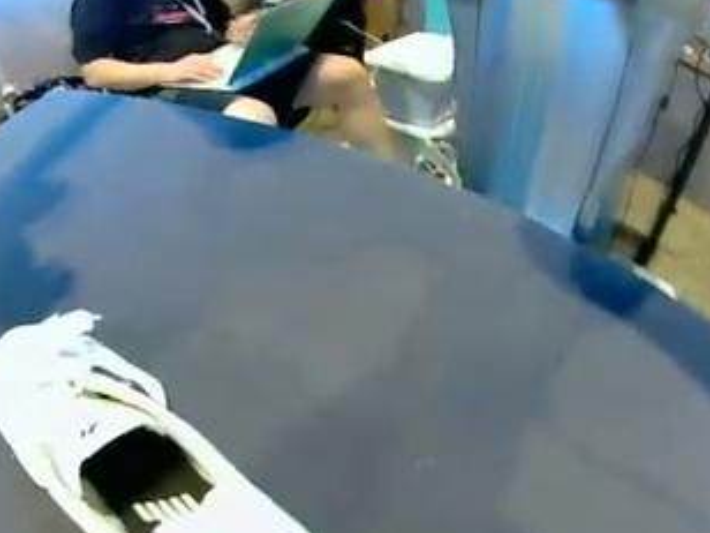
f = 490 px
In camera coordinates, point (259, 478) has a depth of 28.1 cm.
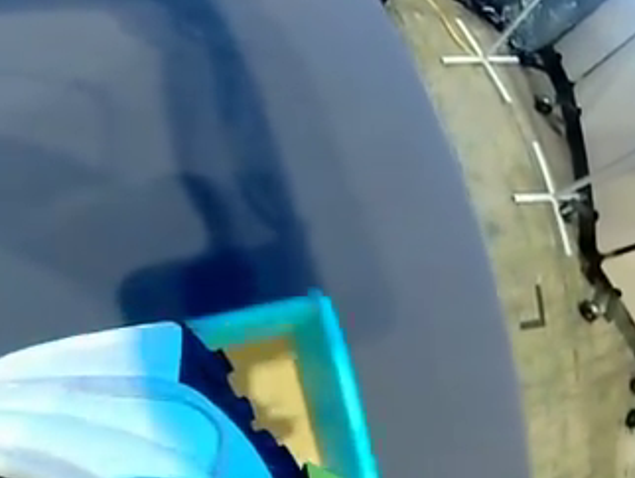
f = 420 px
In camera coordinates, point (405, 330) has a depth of 40.2 cm.
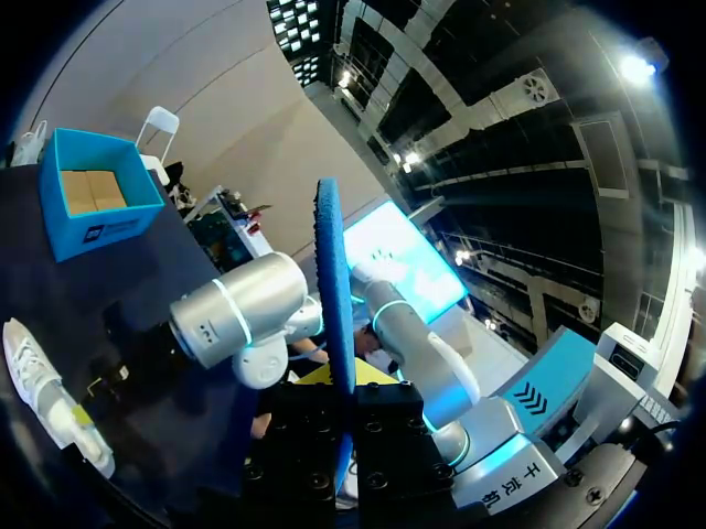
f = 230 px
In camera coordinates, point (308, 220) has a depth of 222.1 cm.
